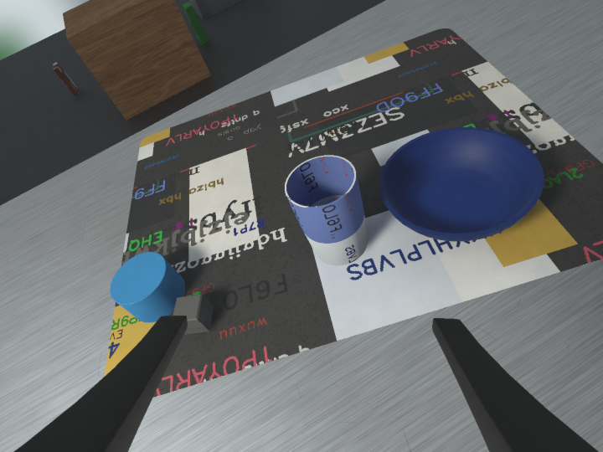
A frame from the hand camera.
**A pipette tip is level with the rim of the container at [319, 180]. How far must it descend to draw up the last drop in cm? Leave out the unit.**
7

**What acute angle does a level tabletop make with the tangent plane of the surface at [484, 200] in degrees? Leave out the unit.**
0

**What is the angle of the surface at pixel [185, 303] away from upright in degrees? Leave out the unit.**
90

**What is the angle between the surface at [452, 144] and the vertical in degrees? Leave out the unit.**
31

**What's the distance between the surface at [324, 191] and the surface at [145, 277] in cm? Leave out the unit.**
16

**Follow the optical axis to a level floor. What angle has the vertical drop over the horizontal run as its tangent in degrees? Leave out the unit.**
47

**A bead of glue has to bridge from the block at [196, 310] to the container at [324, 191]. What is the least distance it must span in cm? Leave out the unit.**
9

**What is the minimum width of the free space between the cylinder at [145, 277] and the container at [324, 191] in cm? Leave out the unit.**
11

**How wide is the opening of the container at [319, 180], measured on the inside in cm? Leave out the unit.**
5

